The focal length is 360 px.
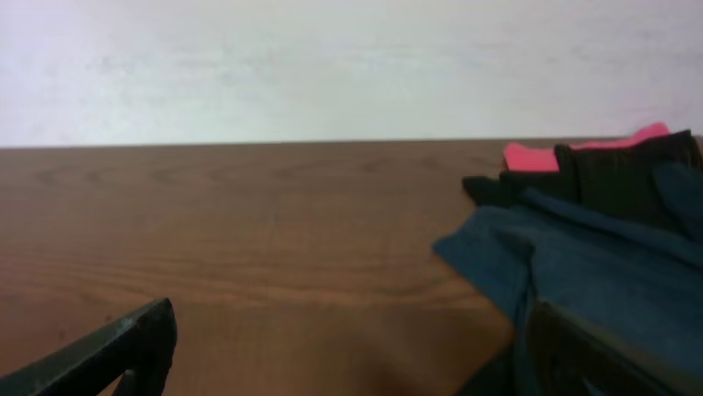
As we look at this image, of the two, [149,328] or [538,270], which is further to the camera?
[538,270]

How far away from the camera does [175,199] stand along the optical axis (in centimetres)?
49.5

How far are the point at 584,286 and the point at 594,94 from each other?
1.209 ft

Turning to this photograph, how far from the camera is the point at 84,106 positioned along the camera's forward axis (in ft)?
1.96

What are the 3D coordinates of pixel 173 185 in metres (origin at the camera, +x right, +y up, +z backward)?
(-0.259, 0.017, -0.524)

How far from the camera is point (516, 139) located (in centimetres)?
58.8

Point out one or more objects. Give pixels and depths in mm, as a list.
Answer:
- pale wall [330, 66]: 534 mm

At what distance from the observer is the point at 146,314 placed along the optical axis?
0.273 ft

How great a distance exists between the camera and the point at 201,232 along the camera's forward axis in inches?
17.08

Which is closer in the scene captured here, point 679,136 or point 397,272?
point 397,272

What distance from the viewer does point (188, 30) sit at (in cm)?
51.3

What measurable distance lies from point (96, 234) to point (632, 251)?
23.43 inches

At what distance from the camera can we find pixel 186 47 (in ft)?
1.73

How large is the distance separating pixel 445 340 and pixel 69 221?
486mm

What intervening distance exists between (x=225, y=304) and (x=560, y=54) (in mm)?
551

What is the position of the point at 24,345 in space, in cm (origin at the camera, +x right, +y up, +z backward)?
(-28.9, -13.3, -31.6)

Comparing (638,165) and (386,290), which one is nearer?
(386,290)

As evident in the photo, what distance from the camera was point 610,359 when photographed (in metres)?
0.07
